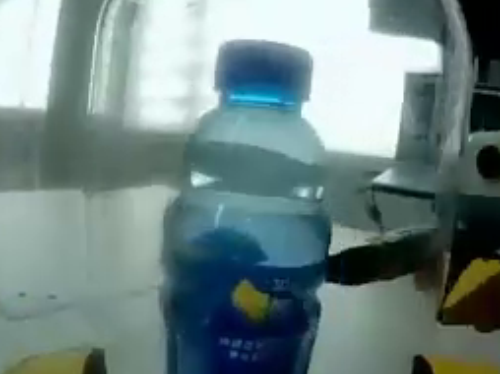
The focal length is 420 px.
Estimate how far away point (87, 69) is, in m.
2.256
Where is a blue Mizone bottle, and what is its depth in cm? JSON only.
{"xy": [249, 221], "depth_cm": 13.8}
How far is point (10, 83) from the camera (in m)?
2.844
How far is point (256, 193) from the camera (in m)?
0.141
